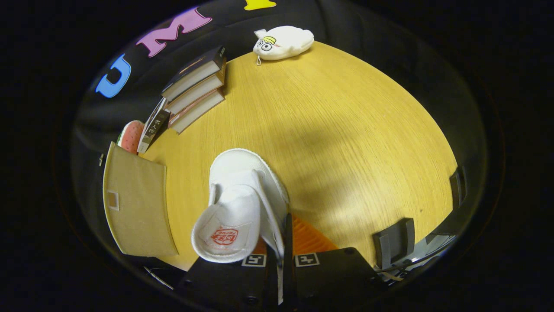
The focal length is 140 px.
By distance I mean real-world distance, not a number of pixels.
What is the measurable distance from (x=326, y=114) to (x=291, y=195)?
5.82 inches

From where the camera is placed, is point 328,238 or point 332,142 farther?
point 332,142

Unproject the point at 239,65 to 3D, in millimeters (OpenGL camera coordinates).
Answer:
(-144, 380, -367)

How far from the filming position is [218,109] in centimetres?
28.6

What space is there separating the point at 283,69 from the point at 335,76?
132 mm

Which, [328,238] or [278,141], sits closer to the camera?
[328,238]

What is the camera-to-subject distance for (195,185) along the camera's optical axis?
22.6 centimetres

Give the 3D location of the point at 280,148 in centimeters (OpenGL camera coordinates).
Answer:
(-0.1, 2.2, -20.3)

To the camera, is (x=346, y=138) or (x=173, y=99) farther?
(x=173, y=99)

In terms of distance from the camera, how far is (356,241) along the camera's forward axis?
12.8 cm

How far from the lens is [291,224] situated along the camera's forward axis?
0.397ft

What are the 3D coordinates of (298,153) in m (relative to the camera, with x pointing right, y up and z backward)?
(0.025, 0.012, -0.192)

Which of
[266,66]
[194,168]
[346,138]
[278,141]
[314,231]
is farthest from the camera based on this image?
[266,66]

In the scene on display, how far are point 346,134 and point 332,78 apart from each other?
15.9 centimetres

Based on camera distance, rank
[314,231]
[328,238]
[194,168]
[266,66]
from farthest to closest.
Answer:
[266,66] → [194,168] → [328,238] → [314,231]

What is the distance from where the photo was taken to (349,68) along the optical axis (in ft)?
0.751

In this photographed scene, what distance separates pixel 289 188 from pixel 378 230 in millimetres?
136

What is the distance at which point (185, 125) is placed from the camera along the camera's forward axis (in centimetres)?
29.7

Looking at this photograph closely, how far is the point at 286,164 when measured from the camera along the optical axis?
0.192 m

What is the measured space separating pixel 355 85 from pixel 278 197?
26.5cm

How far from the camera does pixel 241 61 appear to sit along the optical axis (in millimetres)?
377

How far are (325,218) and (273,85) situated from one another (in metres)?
0.296

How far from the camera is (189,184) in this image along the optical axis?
0.759ft
